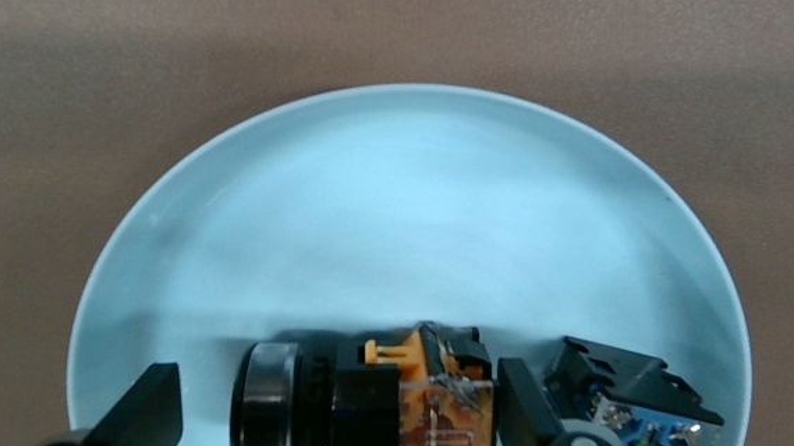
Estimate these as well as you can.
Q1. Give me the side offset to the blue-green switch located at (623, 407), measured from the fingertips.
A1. Around 73 millimeters to the right.

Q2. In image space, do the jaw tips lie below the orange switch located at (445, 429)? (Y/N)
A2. N.

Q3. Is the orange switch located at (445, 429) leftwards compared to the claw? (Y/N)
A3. N

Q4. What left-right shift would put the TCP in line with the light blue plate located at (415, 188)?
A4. 21 millimeters to the right to line up with the light blue plate located at (415, 188).

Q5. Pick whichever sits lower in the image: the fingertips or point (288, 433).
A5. In the image, point (288, 433) appears lower than the fingertips.

